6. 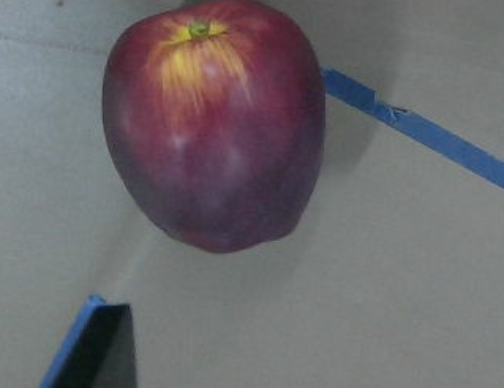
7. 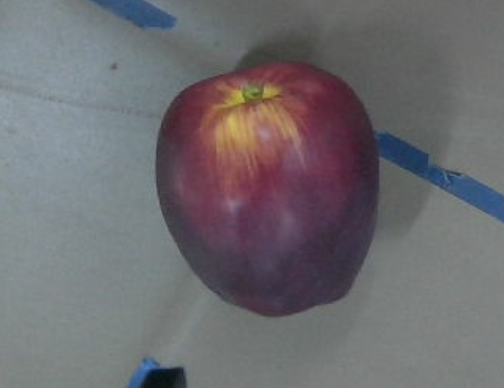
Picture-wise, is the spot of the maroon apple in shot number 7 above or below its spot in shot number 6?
Below
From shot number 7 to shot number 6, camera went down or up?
Down
